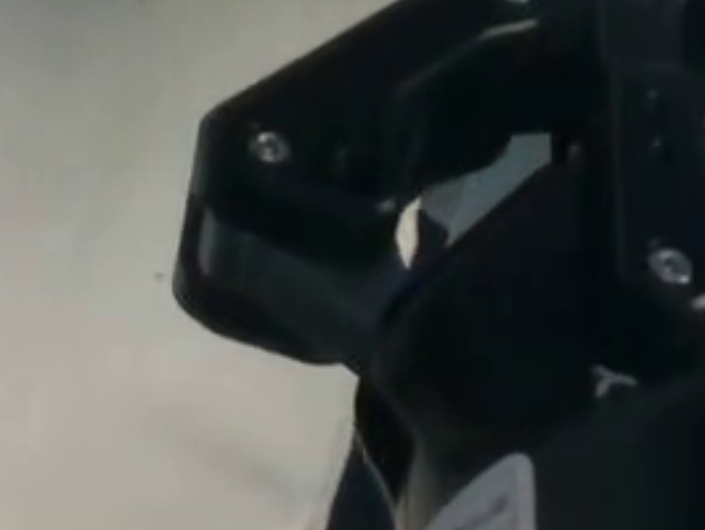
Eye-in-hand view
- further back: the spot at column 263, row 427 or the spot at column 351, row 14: The spot at column 263, row 427.
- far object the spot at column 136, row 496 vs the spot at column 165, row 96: The spot at column 136, row 496.
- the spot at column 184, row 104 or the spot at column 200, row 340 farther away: The spot at column 200, row 340.
